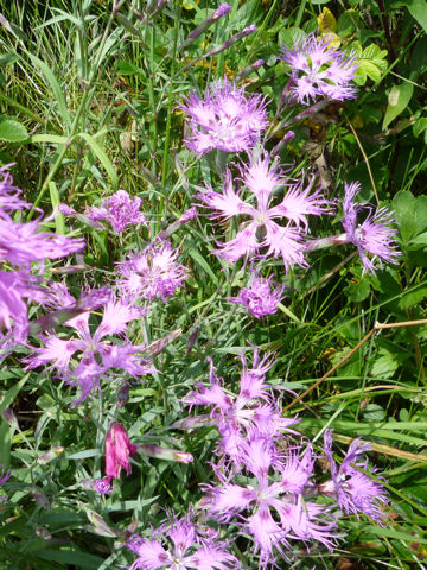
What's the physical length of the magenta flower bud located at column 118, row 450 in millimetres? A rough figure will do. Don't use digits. eighteen millimetres
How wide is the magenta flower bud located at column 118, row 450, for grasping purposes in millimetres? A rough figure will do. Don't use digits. ten millimetres
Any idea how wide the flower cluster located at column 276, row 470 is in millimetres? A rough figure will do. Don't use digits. fifty-one millimetres
